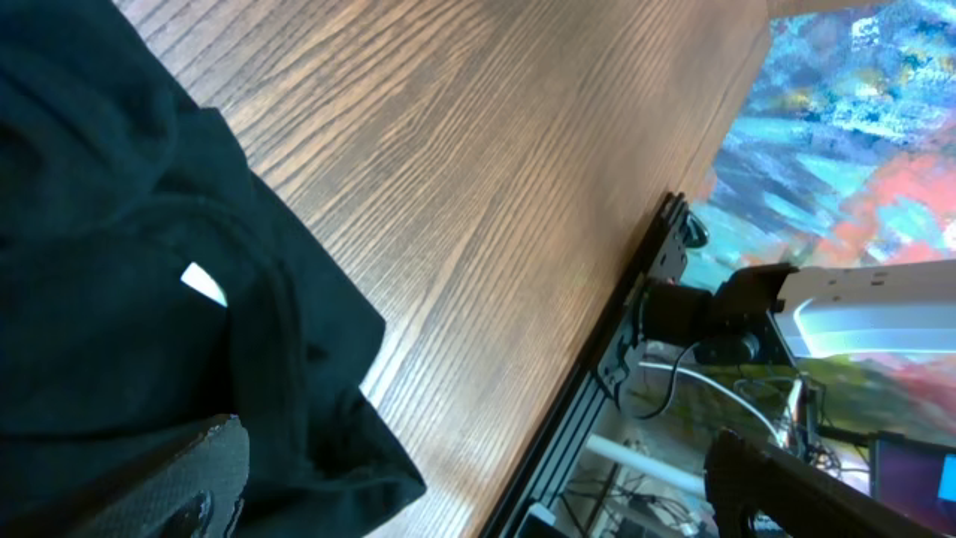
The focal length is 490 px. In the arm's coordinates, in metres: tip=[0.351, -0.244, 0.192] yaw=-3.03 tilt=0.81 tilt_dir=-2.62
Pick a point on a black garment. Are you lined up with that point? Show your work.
Black garment: at (135, 196)
Spot straight below the gripper: (202, 289)
Error right in the image ≈ -0.024 m
Error up in the image ≈ 0.045 m
Image right, in the arm's axes = (cos(yaw), sin(yaw)) = (cos(-3.03), sin(-3.03)) = (-0.994, -0.111)
Image up, in the arm's axes = (-sin(yaw), cos(yaw)) = (0.111, -0.994)
Move = error right * image right + error up * image up = -0.024 * (-0.994, -0.111) + 0.045 * (0.111, -0.994) = (0.029, -0.042) m
Goal = tip + move = (0.351, -0.244) + (0.029, -0.042) = (0.380, -0.286) m
Distance to move = sqrt(0.029^2 + (-0.042)^2) = 0.051 m
Lined up (within 0.02 m)? 0.051 >= 0.02, so no
